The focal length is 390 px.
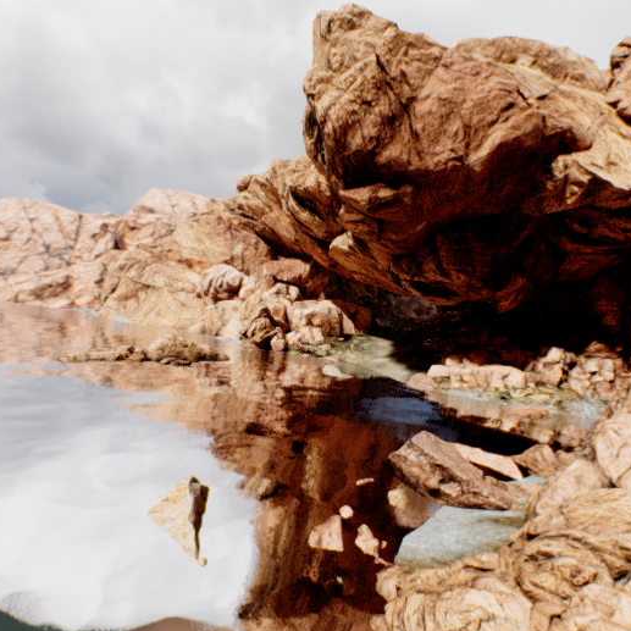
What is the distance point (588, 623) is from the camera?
6.51 m

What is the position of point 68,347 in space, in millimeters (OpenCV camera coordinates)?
(-25498, 3362, 41002)

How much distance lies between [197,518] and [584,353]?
158 ft

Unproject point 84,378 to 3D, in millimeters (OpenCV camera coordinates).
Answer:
(-16911, 4711, 28942)

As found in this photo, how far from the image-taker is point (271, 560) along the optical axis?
36.2ft

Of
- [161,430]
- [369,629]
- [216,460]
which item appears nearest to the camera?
[369,629]

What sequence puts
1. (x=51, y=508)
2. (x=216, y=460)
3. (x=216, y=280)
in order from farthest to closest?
(x=216, y=280), (x=216, y=460), (x=51, y=508)

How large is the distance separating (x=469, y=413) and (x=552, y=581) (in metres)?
28.4

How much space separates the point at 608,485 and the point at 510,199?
114ft

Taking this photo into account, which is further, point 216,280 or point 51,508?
point 216,280

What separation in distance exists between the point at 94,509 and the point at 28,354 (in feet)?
94.9

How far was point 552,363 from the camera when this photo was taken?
44.0m

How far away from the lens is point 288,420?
2493 centimetres

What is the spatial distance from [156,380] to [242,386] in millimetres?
6756

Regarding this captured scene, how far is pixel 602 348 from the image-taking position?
145ft

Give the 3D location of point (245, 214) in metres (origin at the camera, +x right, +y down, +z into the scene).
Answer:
(-13.78, -20.05, 79.11)

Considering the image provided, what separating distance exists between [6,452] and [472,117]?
3739cm

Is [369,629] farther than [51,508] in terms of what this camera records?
No

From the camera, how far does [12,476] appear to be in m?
13.9

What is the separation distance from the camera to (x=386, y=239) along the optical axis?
43.2 meters

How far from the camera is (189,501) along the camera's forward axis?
12.5 metres

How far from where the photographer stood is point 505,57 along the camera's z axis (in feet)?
142

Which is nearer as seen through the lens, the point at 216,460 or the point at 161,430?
the point at 216,460
